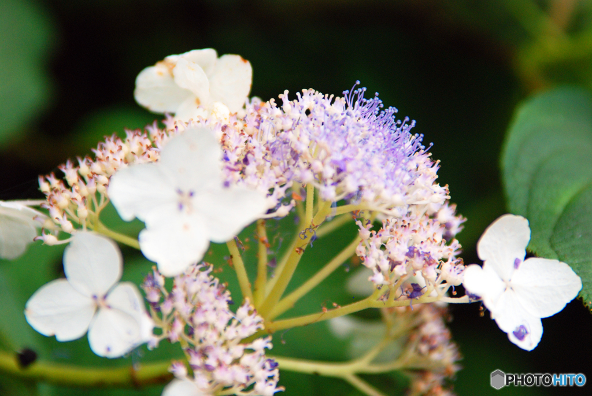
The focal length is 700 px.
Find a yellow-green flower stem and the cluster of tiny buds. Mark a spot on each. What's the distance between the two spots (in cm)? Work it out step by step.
Yellow-green flower stem: at (355, 308), depth ~ 16.4 cm
Cluster of tiny buds: at (89, 183), depth ~ 16.9 cm
Difference across the image ~ 7.0 cm
Depth difference = 16.9 - 16.4 = 0.5 cm
Total distance = sqrt(difference across the image**2 + depth difference**2) = sqrt(7.0**2 + 0.5**2) = 7.0 cm
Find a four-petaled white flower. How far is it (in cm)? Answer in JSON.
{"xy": [184, 201], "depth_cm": 14.4}
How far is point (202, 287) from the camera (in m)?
0.155
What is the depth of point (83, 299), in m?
0.151
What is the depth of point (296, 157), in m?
0.161
